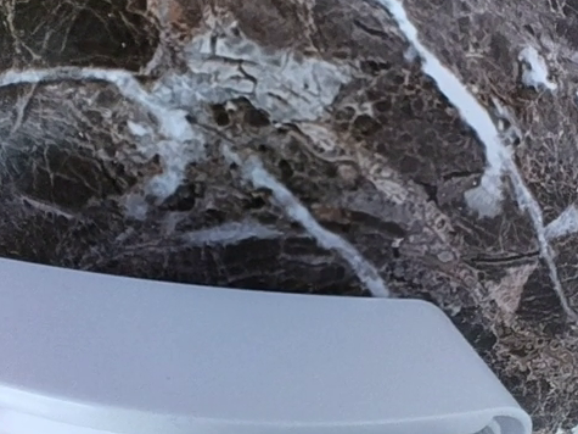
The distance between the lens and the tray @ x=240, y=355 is 66 mm.
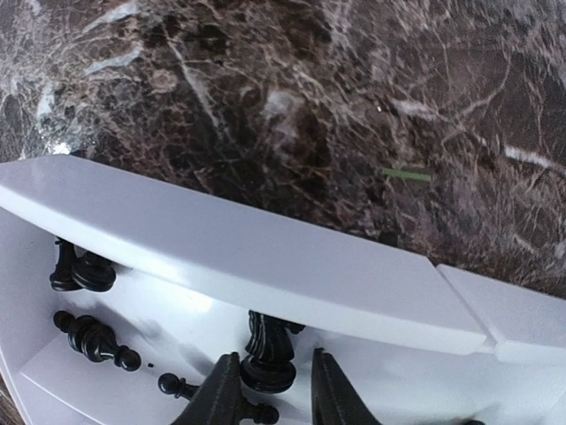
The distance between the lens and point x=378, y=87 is 74 mm.
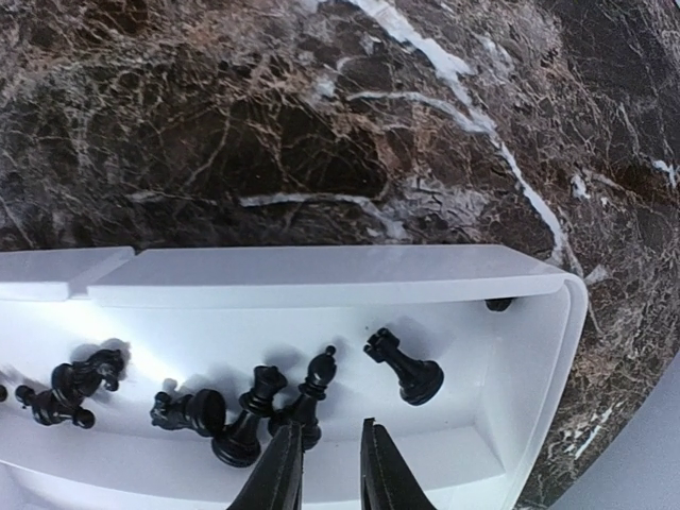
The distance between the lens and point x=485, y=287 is 81 mm.
